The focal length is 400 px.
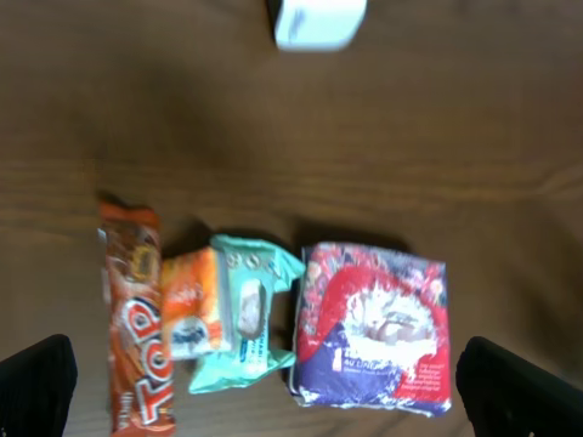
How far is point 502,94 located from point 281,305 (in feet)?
1.303

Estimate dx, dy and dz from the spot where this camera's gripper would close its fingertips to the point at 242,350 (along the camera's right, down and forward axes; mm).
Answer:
(-29, 63, 193)

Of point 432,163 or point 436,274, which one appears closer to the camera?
point 436,274

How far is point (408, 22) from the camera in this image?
1.611ft

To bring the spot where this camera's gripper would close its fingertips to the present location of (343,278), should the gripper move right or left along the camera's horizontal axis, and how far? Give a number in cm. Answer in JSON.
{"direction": "right", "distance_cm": 4.7}

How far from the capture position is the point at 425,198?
0.434 m

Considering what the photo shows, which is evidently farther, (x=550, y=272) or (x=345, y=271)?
(x=550, y=272)

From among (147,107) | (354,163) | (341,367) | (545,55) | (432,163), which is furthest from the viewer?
(545,55)

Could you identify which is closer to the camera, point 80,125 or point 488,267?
point 80,125

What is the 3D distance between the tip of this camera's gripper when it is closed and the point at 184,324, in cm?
20.0

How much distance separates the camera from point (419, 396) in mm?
312

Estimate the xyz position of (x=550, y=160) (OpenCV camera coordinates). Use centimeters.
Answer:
(32.5, -7.3, 51.6)

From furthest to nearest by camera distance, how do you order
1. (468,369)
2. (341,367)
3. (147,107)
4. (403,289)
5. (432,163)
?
(432,163) → (147,107) → (403,289) → (341,367) → (468,369)

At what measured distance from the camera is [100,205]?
0.303 m

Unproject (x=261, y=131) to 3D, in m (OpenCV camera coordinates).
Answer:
(-0.030, -0.085, 0.386)

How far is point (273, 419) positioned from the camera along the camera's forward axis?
12.88 inches

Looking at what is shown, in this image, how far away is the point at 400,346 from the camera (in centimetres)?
30.7

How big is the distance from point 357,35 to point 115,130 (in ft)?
0.956

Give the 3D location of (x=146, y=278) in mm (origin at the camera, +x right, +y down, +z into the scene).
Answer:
(-111, 46, 295)

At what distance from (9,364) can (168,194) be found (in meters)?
0.277

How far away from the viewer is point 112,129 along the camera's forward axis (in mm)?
337

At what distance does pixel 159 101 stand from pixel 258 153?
0.103 meters

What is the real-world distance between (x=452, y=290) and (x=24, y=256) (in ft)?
1.298

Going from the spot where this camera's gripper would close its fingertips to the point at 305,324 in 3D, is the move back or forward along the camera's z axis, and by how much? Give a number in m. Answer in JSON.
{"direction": "forward", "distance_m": 0.208}

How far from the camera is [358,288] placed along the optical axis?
12.17 inches

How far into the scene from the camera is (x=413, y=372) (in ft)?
1.021

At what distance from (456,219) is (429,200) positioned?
0.037 m
